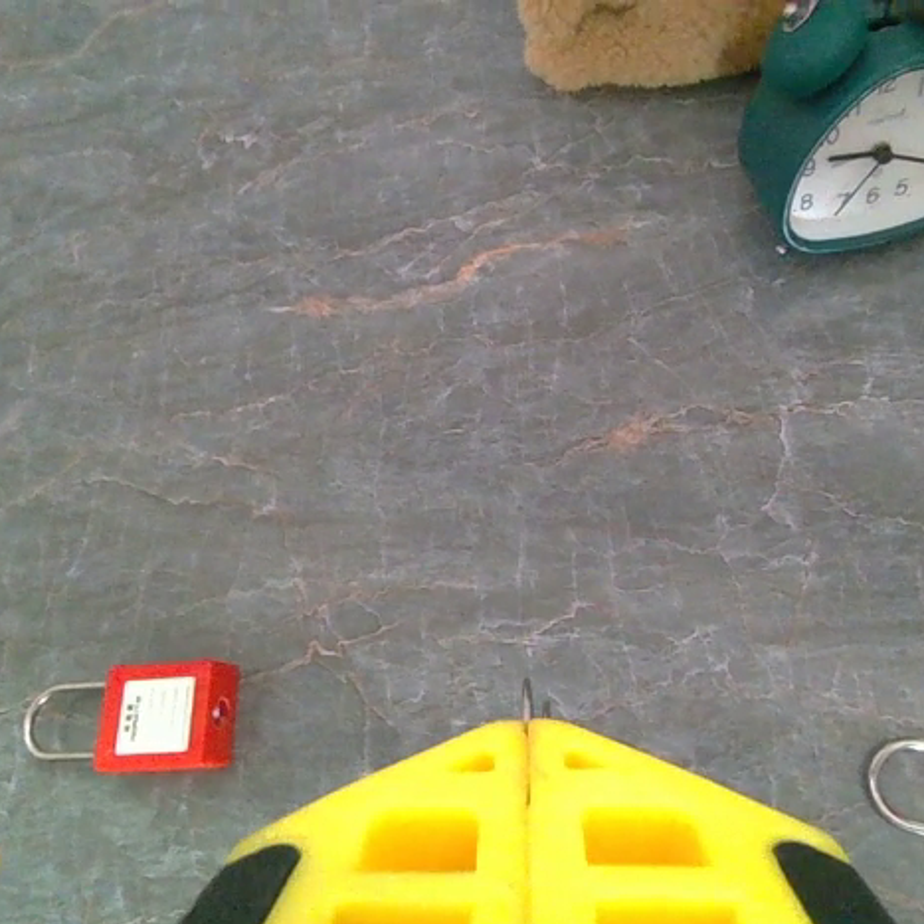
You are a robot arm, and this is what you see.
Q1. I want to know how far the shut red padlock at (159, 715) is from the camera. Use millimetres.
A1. about 287mm

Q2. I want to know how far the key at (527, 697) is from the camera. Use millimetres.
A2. about 275mm

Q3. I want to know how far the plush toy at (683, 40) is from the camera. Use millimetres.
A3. about 337mm

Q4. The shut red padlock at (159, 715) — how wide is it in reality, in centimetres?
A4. about 4cm

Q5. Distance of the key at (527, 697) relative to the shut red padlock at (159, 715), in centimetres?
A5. about 14cm

